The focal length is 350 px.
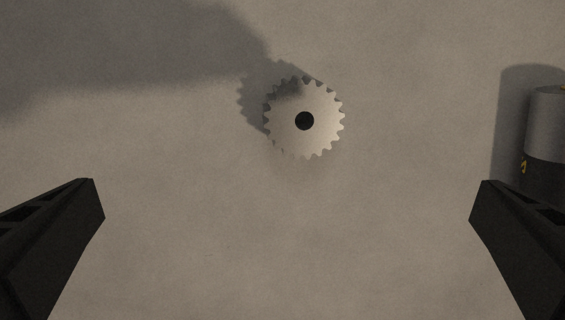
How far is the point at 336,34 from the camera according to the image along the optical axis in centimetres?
16.2

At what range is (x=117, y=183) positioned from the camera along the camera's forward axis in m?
0.175

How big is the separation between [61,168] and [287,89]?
11.9 centimetres

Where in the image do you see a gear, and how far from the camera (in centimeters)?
(308, 127), 15.5 centimeters

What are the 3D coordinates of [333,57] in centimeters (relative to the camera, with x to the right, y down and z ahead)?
(2.4, -4.9, 16.6)

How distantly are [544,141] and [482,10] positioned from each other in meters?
0.068

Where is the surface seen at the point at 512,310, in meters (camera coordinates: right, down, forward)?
(0.147, 0.096, 0.225)

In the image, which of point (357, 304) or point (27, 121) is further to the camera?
point (357, 304)

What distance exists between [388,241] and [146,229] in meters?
0.134

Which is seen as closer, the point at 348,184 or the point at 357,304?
the point at 348,184

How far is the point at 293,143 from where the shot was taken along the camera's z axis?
15.4 centimetres

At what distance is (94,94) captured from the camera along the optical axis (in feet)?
0.527

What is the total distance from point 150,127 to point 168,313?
0.110 metres

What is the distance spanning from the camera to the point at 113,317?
20.0 cm

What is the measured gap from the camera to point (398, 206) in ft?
0.637

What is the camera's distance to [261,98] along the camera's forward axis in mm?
168

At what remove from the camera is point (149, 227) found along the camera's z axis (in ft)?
0.604
